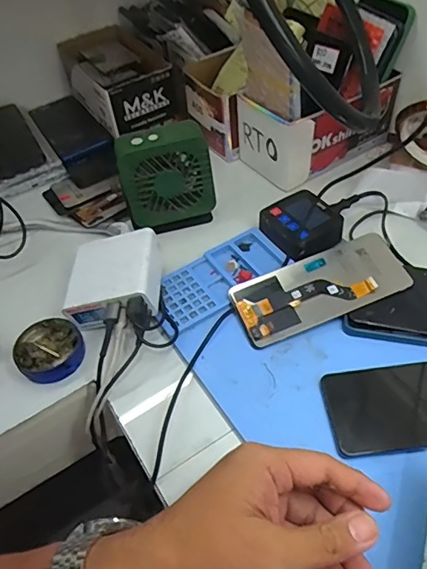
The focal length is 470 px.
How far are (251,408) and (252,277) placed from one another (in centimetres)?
14.2

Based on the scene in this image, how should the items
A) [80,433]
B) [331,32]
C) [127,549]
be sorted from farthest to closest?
1. [331,32]
2. [80,433]
3. [127,549]

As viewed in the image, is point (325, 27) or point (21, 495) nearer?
point (21, 495)

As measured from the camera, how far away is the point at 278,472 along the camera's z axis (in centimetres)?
26.8

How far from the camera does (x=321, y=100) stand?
1.420 ft

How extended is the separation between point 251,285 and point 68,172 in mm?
319

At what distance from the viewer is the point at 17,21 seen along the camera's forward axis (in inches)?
24.61

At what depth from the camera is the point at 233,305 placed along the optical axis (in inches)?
18.02

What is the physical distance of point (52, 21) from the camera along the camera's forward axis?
2.211ft

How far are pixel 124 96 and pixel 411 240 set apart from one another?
0.389 meters

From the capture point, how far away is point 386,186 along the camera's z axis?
548 millimetres

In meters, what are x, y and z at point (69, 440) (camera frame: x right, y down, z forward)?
(-0.142, 0.155, 0.468)

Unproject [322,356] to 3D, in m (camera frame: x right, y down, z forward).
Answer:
(0.097, 0.064, 0.421)

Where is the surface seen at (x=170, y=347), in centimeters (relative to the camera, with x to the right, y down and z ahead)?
(-4.0, 5.9, 44.2)

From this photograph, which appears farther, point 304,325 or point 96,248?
point 96,248

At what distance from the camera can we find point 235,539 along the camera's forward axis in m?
0.239

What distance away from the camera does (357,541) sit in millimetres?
257

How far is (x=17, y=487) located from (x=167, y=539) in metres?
0.290

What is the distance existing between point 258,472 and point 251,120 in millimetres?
438

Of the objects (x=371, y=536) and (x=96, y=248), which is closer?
(x=371, y=536)

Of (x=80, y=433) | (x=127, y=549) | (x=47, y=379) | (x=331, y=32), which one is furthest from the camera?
(x=331, y=32)

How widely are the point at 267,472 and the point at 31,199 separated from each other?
49.5 centimetres

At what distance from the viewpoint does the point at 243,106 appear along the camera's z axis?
58.0 centimetres
